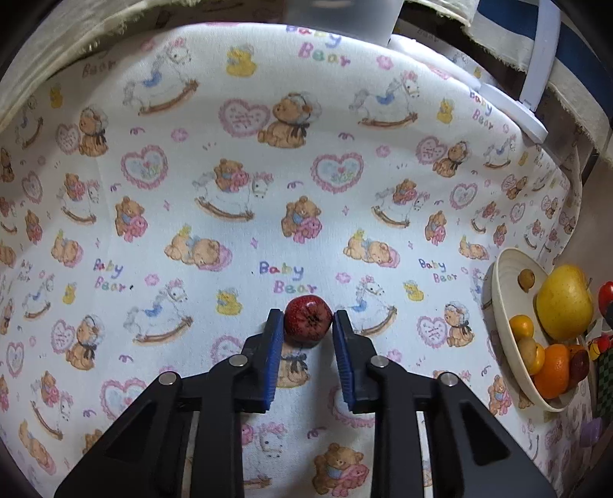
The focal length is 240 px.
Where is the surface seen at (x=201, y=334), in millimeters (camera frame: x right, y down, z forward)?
(-58, 45, 119)

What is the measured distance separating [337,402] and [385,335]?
0.175 feet

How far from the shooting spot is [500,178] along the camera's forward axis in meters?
0.170

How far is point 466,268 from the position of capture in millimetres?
195

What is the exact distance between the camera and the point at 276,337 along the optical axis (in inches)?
3.93

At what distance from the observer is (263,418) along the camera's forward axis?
96mm

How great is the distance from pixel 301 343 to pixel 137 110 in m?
0.167

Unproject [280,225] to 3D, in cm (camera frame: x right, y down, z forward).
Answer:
(-1.8, -2.2, 16.9)

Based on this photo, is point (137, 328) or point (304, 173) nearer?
point (137, 328)

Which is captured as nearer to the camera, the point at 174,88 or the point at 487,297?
the point at 174,88

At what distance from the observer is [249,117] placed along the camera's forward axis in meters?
0.113

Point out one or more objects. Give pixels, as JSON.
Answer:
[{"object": "plate", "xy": [500, 290]}]

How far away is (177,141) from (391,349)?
0.601 ft

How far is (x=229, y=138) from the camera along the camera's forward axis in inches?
4.76

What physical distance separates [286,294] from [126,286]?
111 mm

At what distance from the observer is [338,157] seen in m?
0.144

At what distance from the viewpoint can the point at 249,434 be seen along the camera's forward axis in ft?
0.292
